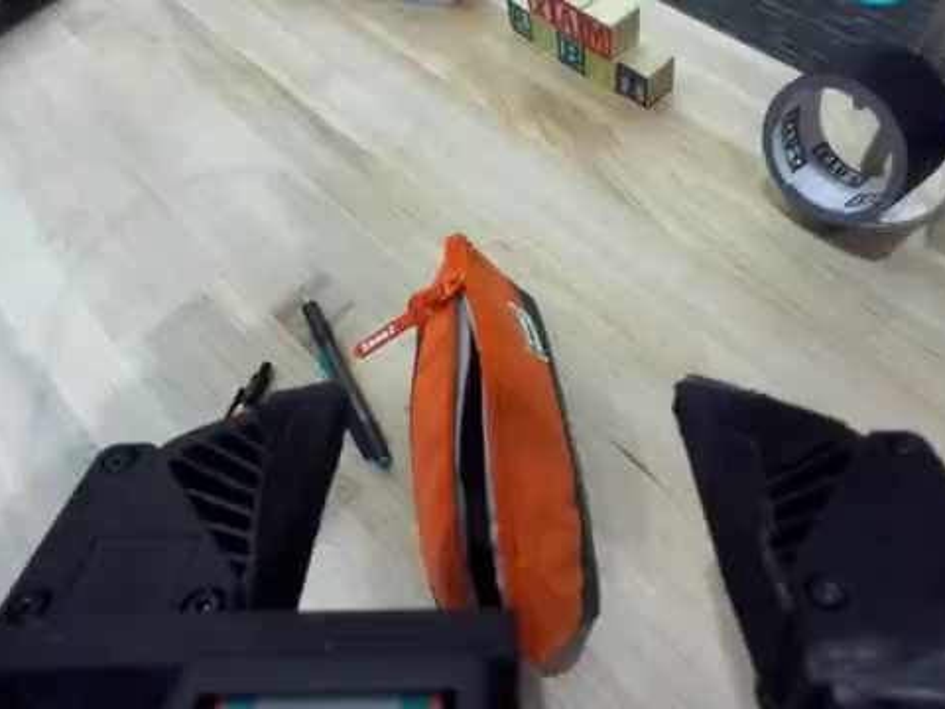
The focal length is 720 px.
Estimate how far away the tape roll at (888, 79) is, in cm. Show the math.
Real size ≈ 9.7 cm
Edge pixels: (858, 54), (858, 225)
Size in pixels = 225 - 54 = 171 px
Depth = focal length · real size / size in pixels = 720 · 9.7 / 171 = 40.8 cm
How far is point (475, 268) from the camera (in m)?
0.385
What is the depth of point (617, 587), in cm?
38.0
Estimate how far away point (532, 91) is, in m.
0.566
